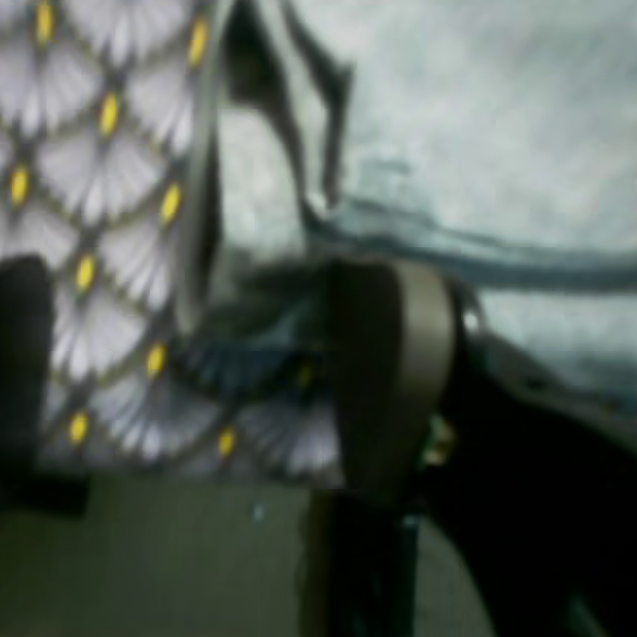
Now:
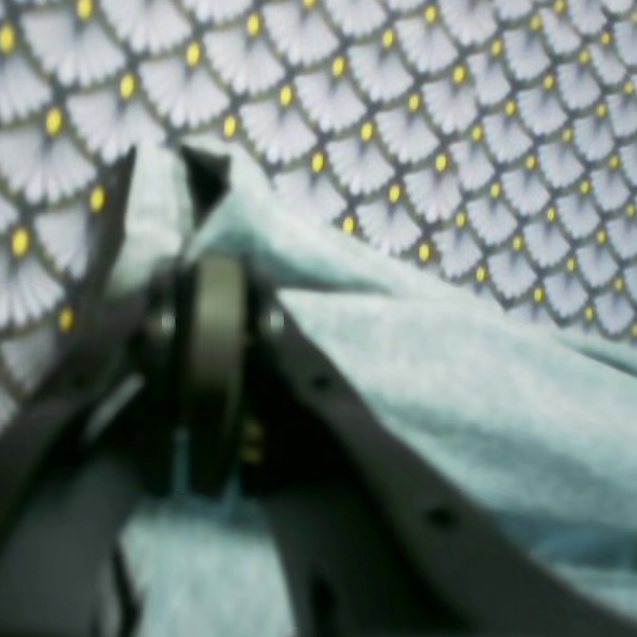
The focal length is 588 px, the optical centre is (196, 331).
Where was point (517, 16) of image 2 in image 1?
out of view
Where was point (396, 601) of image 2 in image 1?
on the gripper
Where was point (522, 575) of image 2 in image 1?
on the gripper
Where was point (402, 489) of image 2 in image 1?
on the gripper
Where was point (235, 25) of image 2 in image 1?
out of view
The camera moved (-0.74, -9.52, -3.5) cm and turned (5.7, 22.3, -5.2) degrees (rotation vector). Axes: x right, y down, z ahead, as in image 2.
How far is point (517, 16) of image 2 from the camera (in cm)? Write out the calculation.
In image 1: out of view, so can't triangulate
Estimated depth ≈ 25.5 cm
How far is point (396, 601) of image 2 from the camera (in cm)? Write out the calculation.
In image 1: it moves with the camera, so can't triangulate
Estimated depth ≈ 6.2 cm
